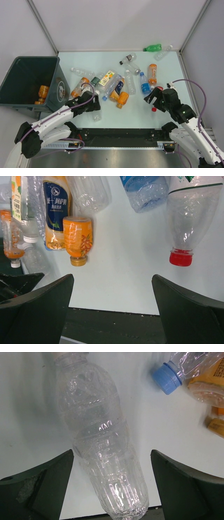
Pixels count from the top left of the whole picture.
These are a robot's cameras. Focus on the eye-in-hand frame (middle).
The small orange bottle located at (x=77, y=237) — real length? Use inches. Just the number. 5
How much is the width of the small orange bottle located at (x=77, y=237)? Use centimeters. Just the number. 6
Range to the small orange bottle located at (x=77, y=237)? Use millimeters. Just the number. 305
